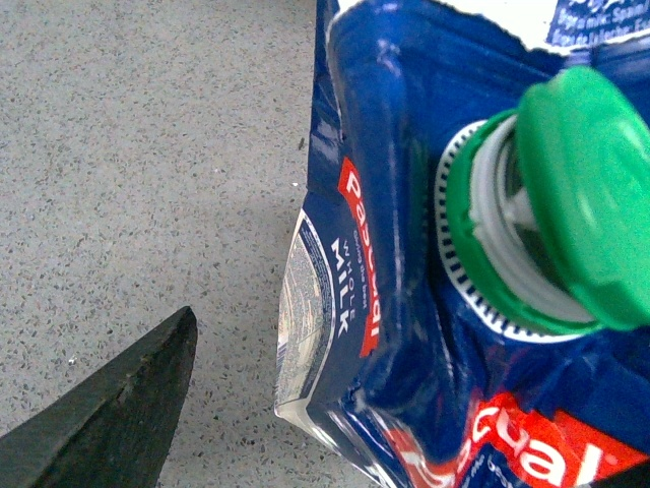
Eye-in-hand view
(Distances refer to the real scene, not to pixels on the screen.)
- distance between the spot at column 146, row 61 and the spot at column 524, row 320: 13.3 inches
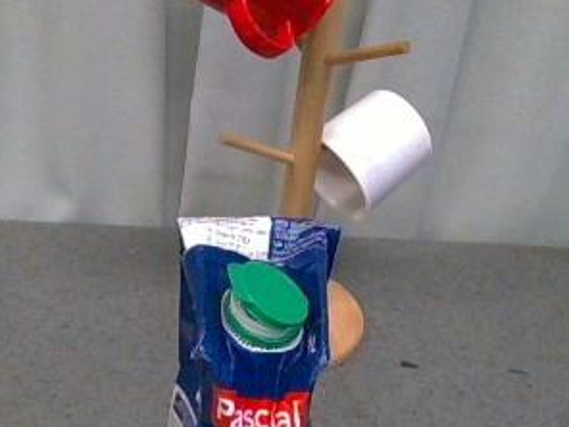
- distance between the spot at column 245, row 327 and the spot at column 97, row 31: 16.1 inches
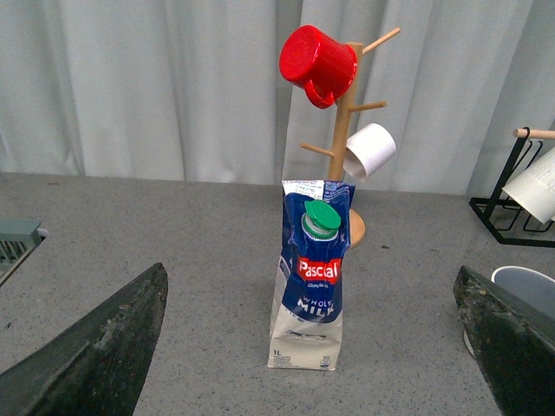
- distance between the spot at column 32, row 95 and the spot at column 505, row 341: 30.3 inches
